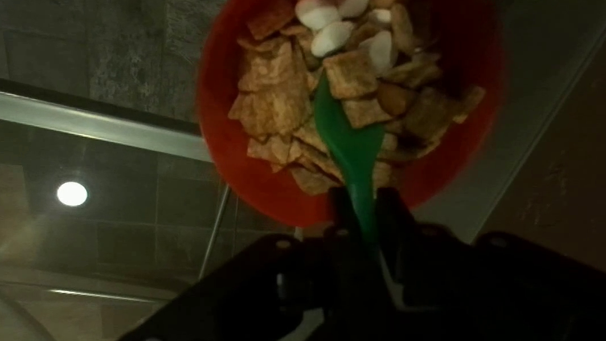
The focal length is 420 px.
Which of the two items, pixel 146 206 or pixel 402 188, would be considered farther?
pixel 146 206

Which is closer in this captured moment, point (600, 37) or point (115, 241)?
point (600, 37)

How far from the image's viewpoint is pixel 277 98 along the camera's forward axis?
0.559 ft

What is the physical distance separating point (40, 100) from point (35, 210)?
1038 millimetres

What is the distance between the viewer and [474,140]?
0.605ft

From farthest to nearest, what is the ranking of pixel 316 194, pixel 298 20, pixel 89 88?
pixel 89 88 > pixel 316 194 > pixel 298 20

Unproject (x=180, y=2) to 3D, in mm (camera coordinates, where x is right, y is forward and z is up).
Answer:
(-259, 870, 354)

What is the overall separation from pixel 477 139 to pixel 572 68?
4.27 inches

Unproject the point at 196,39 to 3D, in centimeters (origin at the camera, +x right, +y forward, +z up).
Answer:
(-23.6, 91.3, 29.0)

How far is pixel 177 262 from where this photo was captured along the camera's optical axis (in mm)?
1231

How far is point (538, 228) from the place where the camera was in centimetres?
32.5

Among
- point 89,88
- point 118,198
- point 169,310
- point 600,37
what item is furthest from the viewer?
point 118,198

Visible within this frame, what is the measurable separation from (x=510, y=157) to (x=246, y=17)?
0.638 feet

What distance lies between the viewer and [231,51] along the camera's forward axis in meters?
0.17

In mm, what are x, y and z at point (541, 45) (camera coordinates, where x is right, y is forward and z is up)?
(132, 236, 69)

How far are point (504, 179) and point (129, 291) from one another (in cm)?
123.3

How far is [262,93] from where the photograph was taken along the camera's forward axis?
174 millimetres

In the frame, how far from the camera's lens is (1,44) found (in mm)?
853

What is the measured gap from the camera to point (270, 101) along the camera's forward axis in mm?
172

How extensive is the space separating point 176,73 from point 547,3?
845mm

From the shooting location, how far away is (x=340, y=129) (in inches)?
6.43

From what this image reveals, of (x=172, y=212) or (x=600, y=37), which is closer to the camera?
(x=600, y=37)
